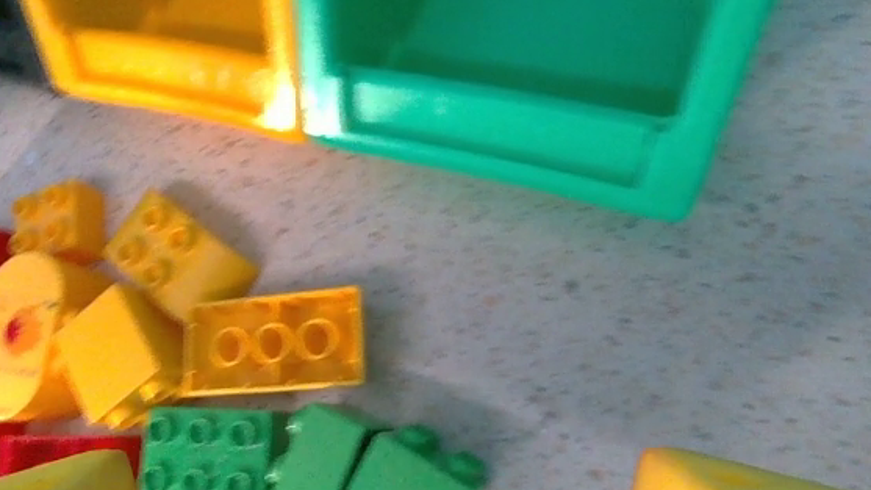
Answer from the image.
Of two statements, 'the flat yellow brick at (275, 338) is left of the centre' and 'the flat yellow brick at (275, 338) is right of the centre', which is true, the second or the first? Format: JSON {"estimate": "the first"}
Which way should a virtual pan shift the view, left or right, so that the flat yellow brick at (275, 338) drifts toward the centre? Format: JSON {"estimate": "left"}
